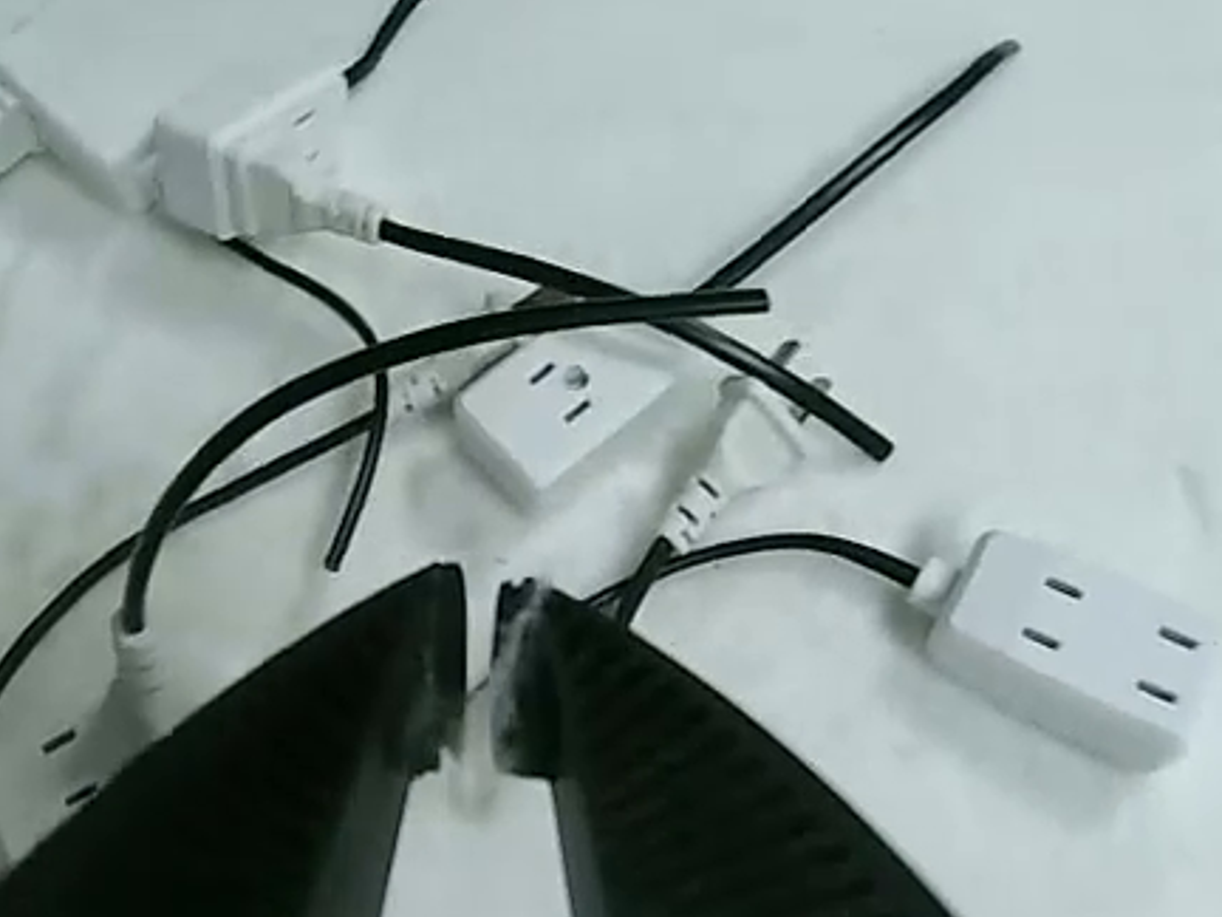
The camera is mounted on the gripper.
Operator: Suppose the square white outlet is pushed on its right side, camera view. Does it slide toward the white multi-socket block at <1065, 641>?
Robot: no
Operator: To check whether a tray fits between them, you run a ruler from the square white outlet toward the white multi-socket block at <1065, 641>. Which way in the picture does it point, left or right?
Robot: right
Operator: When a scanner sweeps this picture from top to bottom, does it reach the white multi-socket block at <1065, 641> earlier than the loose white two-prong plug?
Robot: no
